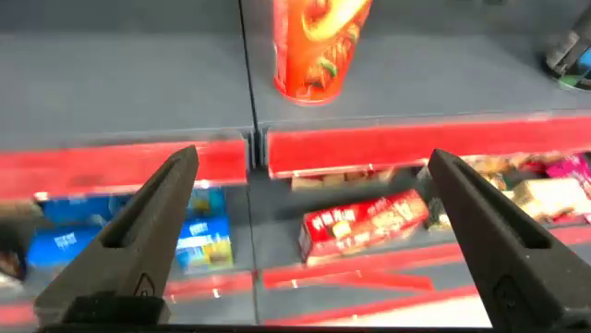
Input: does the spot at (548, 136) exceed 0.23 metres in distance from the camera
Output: Yes.
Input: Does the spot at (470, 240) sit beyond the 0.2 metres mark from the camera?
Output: No.
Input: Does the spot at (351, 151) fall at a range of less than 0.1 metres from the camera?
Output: No.
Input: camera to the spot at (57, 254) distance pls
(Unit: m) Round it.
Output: 0.44 metres.
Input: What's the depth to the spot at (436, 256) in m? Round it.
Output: 0.66 metres.
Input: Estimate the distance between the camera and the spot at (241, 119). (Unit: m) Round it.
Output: 0.28 metres.
